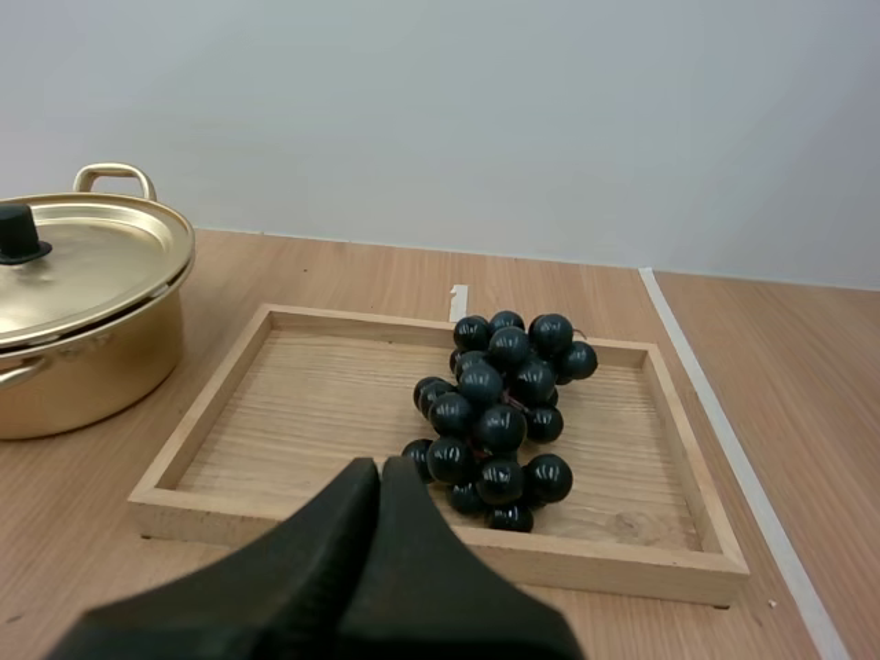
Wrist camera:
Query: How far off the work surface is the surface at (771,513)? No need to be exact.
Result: about 0 cm
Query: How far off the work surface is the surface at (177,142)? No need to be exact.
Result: about 8 cm
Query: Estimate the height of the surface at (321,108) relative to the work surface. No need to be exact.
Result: about 12 cm
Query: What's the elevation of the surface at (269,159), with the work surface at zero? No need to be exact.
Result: about 7 cm
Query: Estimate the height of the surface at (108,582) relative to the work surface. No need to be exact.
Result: about 0 cm
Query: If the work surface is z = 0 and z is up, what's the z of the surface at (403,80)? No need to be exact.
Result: about 14 cm
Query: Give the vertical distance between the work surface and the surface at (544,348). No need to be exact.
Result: about 5 cm
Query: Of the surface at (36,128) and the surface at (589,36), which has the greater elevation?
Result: the surface at (589,36)
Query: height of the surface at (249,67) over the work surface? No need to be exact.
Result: about 14 cm
